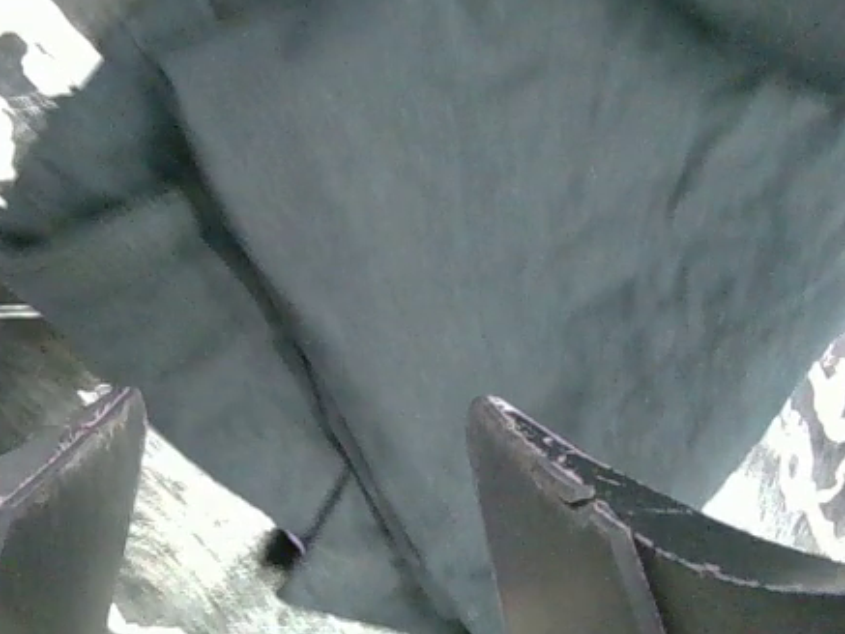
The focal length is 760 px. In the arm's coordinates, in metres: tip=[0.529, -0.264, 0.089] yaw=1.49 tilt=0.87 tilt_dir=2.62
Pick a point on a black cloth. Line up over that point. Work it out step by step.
Black cloth: at (553, 145)
Going straight down, the gripper lands at: (200, 363)
Gap right in the image: about 0.104 m
Gap up in the image: about 0.063 m
Image right, in the arm's axes = (cos(yaw), sin(yaw)) = (cos(1.49), sin(1.49)) = (0.081, 0.997)
Image up, in the arm's axes = (-sin(yaw), cos(yaw)) = (-0.997, 0.081)
Move = gap right * image right + gap up * image up = 0.104 * (0.081, 0.997) + 0.063 * (-0.997, 0.081) = (-0.054, 0.109) m
Target = tip + move = (0.529, -0.264) + (-0.054, 0.109) = (0.475, -0.155) m
Distance to move = sqrt((-0.054)^2 + 0.109^2) = 0.122 m
Lined up before the move (within 0.02 m)? 0.122 >= 0.02, so no
